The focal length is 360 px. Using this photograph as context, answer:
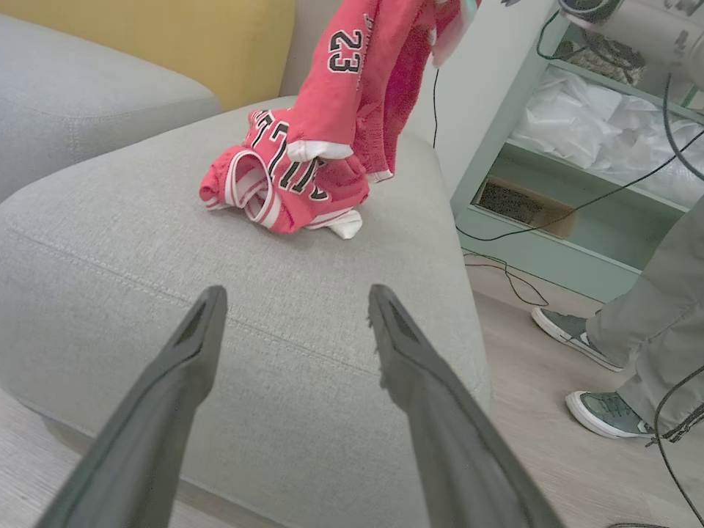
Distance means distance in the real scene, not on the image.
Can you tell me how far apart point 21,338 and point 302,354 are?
286 millimetres

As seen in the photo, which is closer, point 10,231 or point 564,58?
point 10,231

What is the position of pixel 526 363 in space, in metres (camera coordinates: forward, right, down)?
(0.993, 0.450, 0.257)

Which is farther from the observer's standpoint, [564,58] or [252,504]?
[564,58]

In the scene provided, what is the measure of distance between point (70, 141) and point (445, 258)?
61.5 cm

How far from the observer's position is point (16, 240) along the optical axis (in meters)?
0.296

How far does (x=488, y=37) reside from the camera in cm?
126.0

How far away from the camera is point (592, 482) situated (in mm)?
739

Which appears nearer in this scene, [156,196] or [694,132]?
[156,196]

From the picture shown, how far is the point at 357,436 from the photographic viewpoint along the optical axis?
31.7 cm

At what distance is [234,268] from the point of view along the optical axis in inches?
12.85

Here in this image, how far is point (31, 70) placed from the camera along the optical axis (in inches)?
22.35

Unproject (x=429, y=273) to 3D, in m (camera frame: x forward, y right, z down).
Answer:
(0.426, 0.087, 0.010)

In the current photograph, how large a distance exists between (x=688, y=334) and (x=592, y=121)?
74.1cm

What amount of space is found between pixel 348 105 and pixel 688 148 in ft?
4.650

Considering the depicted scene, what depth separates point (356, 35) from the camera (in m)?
0.288

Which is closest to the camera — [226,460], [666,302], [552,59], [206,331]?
[206,331]

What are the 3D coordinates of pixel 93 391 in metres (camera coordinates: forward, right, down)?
(0.331, -0.258, 0.130)

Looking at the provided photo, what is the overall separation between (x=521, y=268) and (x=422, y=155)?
76.3 cm

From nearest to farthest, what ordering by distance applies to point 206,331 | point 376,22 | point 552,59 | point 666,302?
point 206,331, point 376,22, point 666,302, point 552,59

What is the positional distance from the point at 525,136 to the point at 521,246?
42.5 centimetres

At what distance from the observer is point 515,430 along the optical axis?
0.784 metres

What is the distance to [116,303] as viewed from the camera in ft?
0.960
